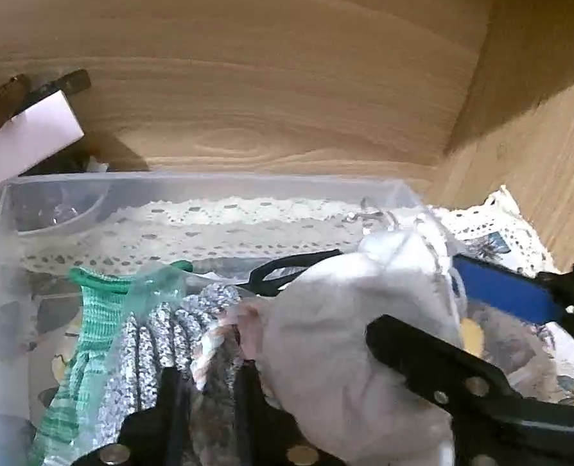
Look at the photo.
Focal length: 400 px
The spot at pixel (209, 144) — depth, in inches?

13.5

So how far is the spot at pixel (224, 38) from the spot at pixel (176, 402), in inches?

11.1

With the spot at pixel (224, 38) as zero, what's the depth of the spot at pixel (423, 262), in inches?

-5.9

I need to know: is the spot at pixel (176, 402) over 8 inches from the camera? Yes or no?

no

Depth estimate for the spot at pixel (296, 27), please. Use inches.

12.3

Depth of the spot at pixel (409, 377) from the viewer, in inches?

4.7

